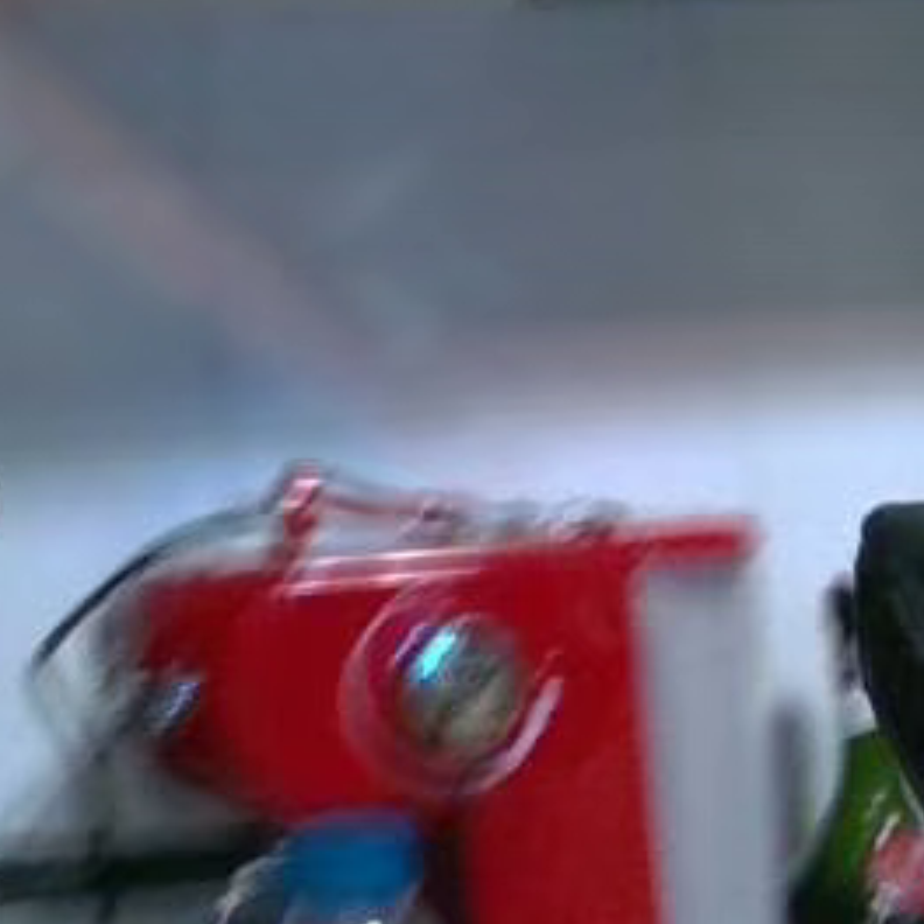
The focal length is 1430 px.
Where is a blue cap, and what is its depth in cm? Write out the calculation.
Position in the image: (358, 859)
Endpoints: (281, 862), (418, 862)
Size in the image = 418 - 281 = 137 px
Actual size ≈ 3.2 cm
Depth = focal length × actual size / size in the image = 1430 × 3.2 / 137 = 33.4 cm
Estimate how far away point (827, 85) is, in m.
0.800
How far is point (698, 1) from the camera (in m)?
0.799
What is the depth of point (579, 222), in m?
0.784
